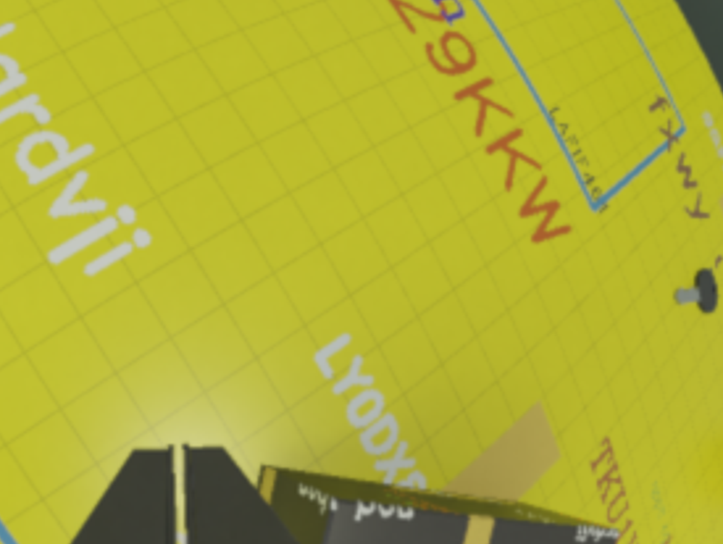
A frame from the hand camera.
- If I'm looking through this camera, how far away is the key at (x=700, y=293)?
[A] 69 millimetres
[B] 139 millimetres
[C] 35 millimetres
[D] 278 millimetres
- D
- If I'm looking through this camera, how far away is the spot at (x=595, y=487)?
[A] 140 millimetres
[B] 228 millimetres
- B
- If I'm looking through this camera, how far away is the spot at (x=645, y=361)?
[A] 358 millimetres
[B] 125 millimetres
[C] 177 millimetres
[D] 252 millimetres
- D
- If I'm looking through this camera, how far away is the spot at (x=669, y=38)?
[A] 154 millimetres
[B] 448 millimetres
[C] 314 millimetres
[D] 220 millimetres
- C
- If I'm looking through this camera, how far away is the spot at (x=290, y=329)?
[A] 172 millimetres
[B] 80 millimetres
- A
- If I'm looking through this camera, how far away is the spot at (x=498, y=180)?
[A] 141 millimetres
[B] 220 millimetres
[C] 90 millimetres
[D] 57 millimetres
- B
